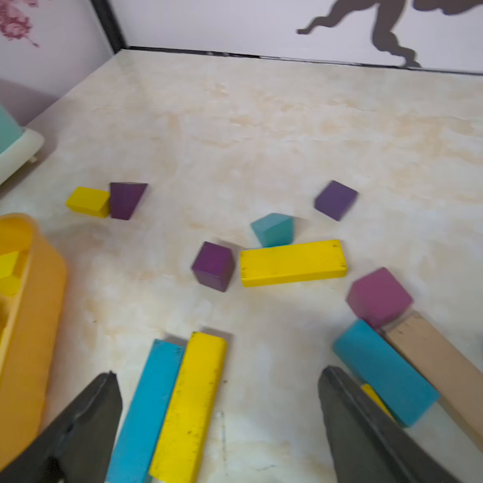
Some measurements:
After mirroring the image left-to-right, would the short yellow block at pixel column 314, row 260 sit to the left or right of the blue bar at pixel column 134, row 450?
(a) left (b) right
(a) left
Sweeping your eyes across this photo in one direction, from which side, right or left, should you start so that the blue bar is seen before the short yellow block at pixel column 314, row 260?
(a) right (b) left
(b) left
